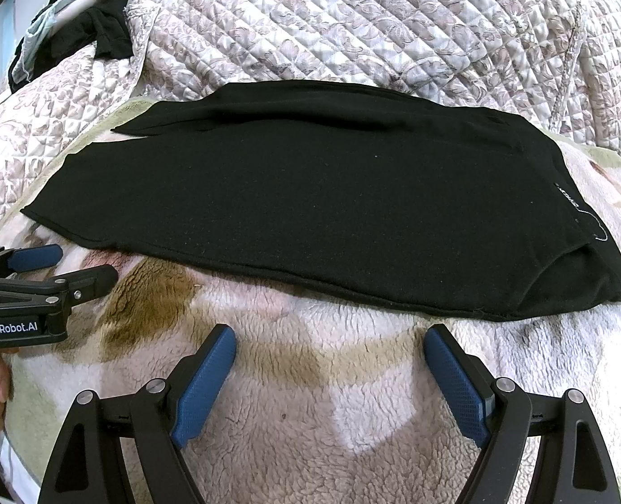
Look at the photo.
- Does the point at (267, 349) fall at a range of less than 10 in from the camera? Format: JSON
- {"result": true}
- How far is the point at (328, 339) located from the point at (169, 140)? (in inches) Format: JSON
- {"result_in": 11.0}
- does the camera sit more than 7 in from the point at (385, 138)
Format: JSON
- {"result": true}
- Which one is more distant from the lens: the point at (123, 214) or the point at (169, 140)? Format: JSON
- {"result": "point at (169, 140)"}
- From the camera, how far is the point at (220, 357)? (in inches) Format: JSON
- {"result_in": 3.7}
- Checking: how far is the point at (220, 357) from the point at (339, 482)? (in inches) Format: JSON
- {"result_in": 2.4}
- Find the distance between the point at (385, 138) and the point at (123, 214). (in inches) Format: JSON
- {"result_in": 9.0}
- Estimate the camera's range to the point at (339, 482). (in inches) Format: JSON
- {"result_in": 2.7}
